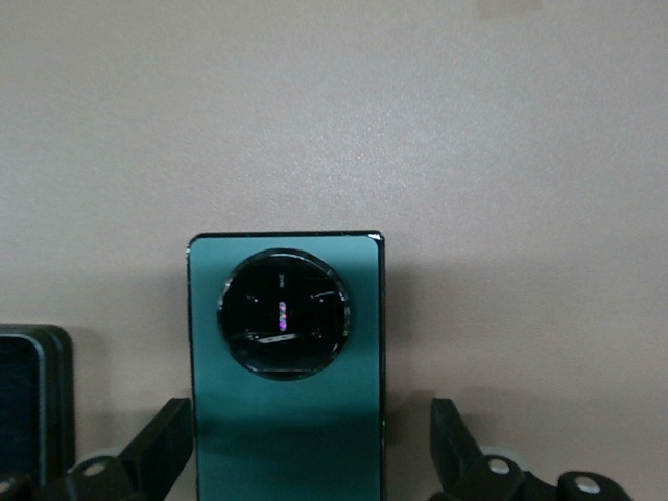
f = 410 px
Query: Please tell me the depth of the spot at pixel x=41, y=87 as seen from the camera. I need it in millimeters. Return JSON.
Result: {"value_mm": 150}
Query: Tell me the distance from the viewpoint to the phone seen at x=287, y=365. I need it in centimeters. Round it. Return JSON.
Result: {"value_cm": 13}
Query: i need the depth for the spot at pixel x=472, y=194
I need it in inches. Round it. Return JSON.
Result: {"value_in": 6}
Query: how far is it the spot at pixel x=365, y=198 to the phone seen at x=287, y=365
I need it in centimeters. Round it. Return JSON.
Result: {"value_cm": 7}
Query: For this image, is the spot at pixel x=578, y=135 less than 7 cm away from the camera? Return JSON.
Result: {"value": false}
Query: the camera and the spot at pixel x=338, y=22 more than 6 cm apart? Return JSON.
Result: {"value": true}
